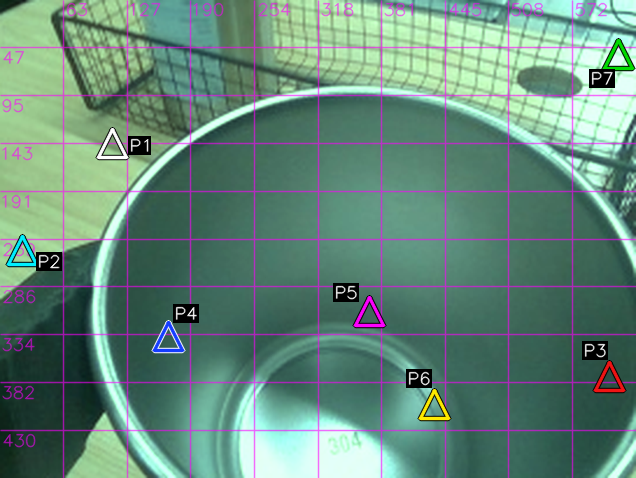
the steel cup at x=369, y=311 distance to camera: 4.9 inches.
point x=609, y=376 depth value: 3.0 inches.
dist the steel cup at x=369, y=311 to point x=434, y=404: 1.0 inches.
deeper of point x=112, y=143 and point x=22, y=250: Point x=112, y=143.
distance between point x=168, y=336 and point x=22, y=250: 10.1 inches.
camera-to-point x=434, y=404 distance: 4.5 inches.
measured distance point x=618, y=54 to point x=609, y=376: 17.5 inches.
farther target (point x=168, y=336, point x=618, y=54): Point x=618, y=54.
